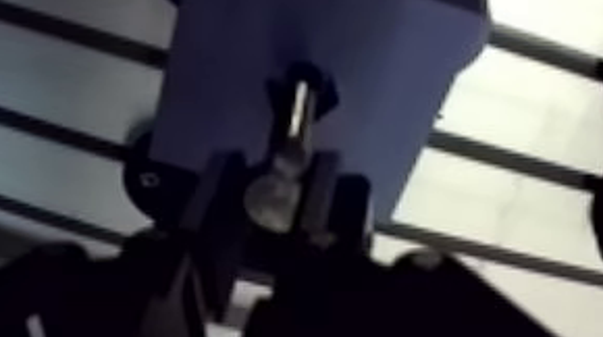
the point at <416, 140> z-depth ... 21.9 centimeters
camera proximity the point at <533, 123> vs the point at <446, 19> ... the point at <446, 19>
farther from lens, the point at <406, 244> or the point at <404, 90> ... the point at <406, 244>
